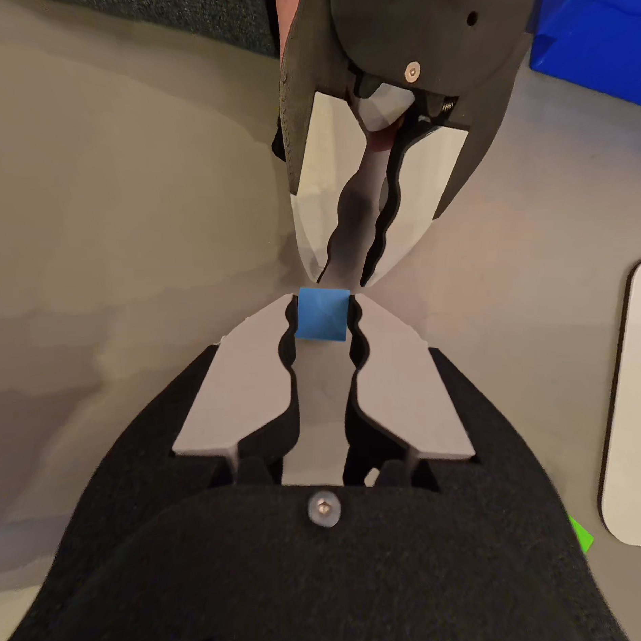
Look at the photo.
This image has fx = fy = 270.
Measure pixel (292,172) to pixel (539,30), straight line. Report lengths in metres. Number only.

0.218

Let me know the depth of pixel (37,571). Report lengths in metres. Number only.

0.165

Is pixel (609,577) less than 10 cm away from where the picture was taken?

no

